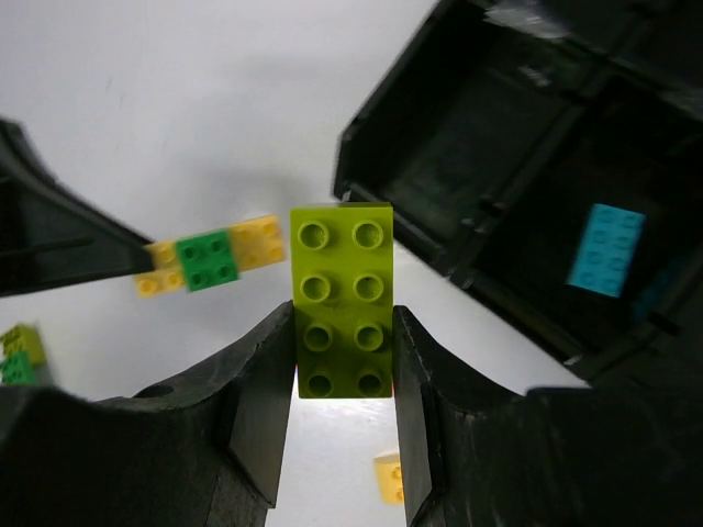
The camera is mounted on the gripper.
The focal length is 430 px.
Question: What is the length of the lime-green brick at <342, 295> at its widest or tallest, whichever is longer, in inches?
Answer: 2.4in

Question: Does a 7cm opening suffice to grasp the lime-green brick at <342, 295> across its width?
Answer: Yes

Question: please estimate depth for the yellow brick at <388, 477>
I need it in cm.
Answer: 34.6cm

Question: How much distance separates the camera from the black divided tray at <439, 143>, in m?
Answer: 0.374m

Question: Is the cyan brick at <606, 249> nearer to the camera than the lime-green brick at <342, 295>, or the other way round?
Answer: The lime-green brick

